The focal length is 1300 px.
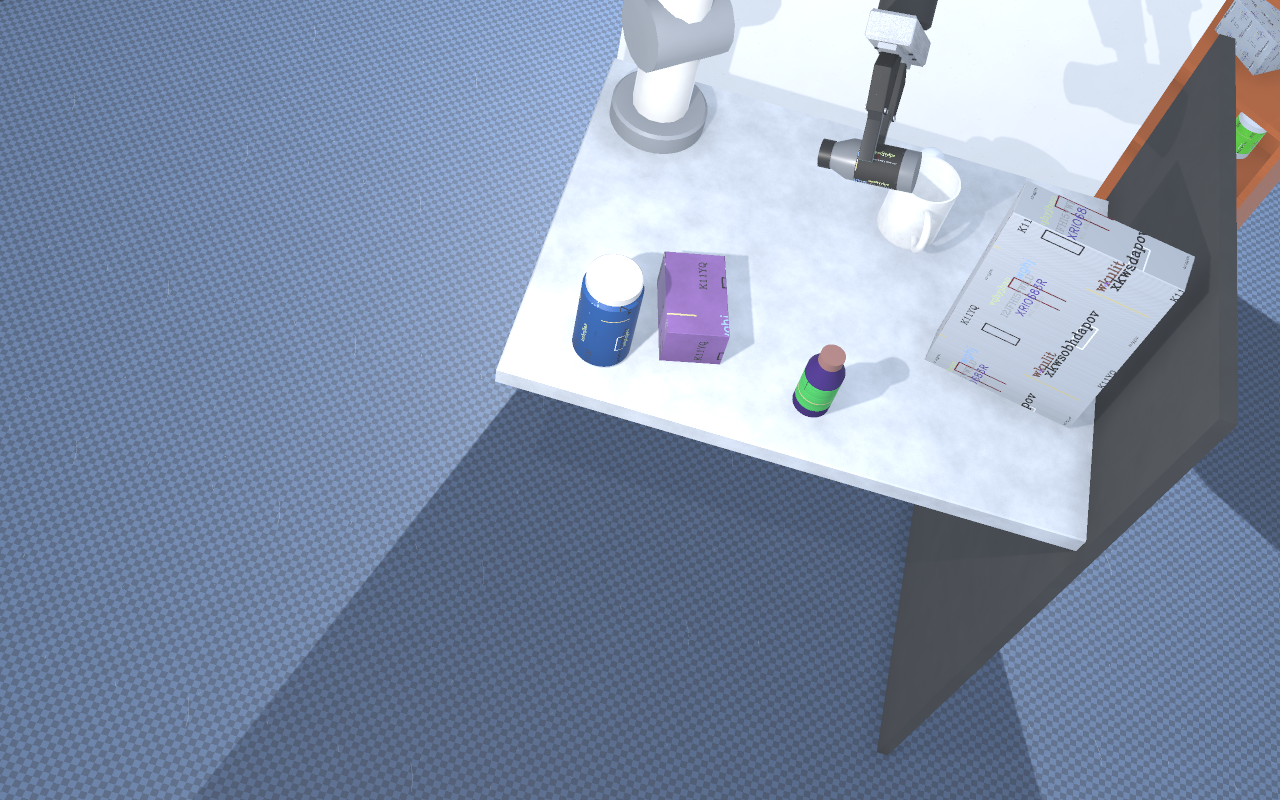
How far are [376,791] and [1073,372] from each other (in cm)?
127.4

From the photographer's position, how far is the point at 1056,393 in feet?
5.232

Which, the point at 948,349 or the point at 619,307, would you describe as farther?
the point at 948,349

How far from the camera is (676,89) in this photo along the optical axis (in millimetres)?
1707

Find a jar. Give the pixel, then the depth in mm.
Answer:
[608,310], 1476 mm

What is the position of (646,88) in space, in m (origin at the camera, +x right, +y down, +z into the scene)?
(0.009, -0.411, 1.718)

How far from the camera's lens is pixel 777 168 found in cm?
179.2

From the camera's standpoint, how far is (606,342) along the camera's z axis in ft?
5.017

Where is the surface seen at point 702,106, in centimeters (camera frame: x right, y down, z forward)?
(8.6, -40.2, 178.4)

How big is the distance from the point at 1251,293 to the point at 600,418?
5.056ft

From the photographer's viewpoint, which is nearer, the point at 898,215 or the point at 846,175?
the point at 846,175

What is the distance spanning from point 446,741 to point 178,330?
956 mm

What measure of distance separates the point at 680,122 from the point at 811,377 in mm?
445

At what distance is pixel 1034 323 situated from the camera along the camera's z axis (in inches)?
59.89

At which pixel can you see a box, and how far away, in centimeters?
(692, 308), 156.9 centimeters

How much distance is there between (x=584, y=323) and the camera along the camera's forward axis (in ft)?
4.983

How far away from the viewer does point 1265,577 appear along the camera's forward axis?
8.368 feet

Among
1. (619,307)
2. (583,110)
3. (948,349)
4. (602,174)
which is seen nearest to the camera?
(619,307)

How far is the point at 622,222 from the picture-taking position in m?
1.703
